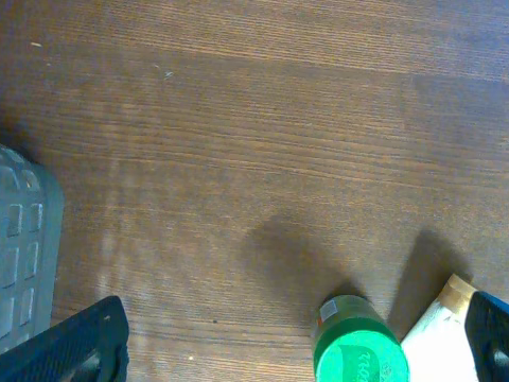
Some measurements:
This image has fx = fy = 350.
distance left right from fingers to the barcode label at (327, 311) in mm?
Answer:
Right 25 millimetres
how far is the barcode label at (327, 311) in front of gripper along the direction its pointing
In mm, please.
Answer:
146 millimetres
